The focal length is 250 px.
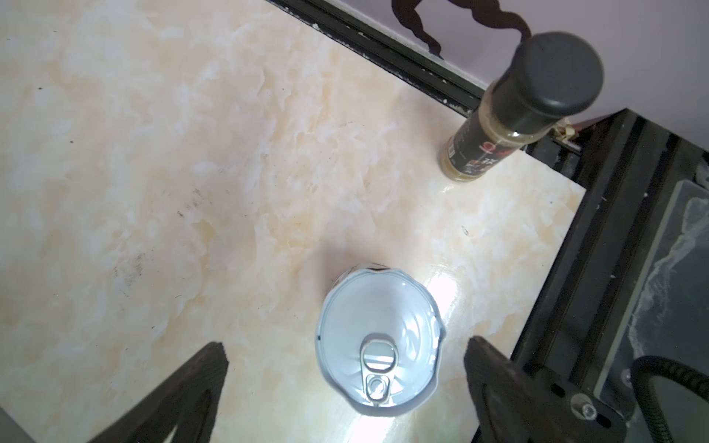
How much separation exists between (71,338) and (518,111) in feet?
1.145

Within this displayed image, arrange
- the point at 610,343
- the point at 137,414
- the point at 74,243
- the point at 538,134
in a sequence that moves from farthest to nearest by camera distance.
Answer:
1. the point at 74,243
2. the point at 610,343
3. the point at 538,134
4. the point at 137,414

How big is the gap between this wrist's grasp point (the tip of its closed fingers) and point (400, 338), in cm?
5.7

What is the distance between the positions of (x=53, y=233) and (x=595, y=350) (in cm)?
44.9

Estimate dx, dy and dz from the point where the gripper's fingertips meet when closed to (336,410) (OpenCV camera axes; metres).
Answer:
(-0.005, 0.093, 0.096)

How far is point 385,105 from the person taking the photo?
0.747 feet

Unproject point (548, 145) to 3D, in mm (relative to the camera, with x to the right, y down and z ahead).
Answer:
(197, -58, 239)

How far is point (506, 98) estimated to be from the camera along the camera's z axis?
12.9 cm

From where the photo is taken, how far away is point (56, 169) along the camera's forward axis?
0.732 feet

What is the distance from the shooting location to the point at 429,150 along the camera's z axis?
22.1 centimetres

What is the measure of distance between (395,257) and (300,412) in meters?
0.133

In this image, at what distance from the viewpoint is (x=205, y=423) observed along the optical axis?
8.1 centimetres

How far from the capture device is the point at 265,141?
22.4cm

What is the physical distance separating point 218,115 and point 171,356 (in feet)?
0.636

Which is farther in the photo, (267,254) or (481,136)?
(267,254)

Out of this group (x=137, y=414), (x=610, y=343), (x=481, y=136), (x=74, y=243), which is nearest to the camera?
(x=137, y=414)

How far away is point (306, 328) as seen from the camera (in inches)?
7.86

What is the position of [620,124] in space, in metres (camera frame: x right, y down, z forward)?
(0.246, -0.070, 0.221)

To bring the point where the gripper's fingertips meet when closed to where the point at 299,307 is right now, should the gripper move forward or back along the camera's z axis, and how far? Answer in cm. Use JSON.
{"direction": "forward", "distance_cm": 10.8}

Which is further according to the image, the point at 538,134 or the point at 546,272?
the point at 546,272

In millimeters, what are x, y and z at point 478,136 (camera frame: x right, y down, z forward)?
(86, -45, 160)

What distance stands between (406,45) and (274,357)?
0.327m

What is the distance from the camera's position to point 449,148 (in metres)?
0.201

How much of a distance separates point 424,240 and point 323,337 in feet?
0.372

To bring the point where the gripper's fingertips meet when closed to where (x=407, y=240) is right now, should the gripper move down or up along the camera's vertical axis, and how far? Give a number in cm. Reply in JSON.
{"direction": "up", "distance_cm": 2.6}

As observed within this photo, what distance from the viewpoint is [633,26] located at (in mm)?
174

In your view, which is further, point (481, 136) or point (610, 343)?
point (610, 343)
